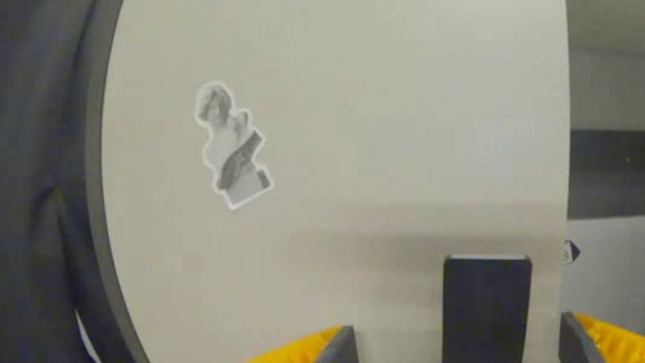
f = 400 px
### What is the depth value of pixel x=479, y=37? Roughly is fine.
14 centimeters

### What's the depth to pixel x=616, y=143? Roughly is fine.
35 centimeters

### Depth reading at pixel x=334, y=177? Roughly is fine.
17 centimeters

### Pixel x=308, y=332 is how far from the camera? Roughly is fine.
19 centimeters

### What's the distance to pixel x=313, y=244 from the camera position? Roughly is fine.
18 centimeters

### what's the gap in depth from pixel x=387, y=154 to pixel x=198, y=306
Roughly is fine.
5 centimeters

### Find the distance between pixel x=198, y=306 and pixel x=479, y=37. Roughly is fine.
22 centimeters

